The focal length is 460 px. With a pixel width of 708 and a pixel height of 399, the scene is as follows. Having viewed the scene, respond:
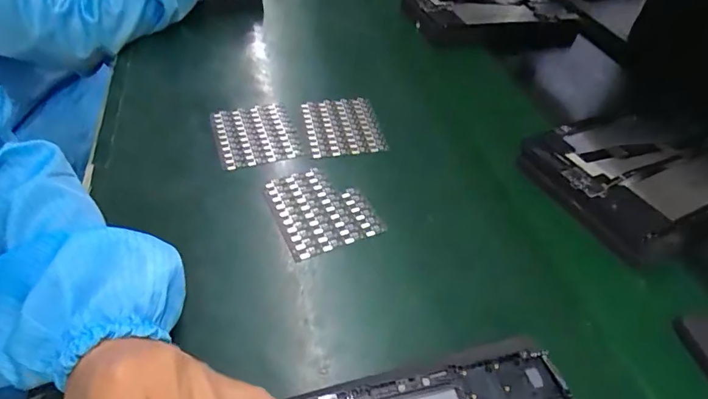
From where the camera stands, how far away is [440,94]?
0.669 metres

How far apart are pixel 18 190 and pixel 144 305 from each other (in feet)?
0.413

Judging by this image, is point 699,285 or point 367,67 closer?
point 699,285

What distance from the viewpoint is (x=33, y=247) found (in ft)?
0.956

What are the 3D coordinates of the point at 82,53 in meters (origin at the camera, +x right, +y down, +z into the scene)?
(-0.328, -0.176, 0.558)

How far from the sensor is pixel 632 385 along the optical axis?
31.8cm

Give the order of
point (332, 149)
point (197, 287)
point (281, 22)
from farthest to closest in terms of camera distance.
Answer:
1. point (281, 22)
2. point (332, 149)
3. point (197, 287)

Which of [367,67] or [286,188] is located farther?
[367,67]

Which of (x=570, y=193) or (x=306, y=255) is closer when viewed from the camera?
(x=306, y=255)

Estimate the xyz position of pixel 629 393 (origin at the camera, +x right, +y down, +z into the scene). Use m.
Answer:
(0.188, 0.132, 0.314)

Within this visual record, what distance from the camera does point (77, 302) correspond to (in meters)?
0.265

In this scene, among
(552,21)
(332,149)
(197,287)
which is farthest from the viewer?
(552,21)

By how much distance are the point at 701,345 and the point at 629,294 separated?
55mm

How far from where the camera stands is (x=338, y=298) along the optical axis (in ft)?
1.184

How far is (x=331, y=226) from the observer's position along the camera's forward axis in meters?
0.396

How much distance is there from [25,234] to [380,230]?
25.4cm

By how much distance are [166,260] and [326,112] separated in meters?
0.264

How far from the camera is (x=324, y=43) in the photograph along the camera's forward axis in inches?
31.42

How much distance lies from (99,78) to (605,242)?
0.829 metres

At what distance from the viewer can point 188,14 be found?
0.673 m

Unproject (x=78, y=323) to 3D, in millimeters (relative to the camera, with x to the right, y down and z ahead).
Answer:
(-155, 69, 259)

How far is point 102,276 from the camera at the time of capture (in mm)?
281

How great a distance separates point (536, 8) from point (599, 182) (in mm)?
404
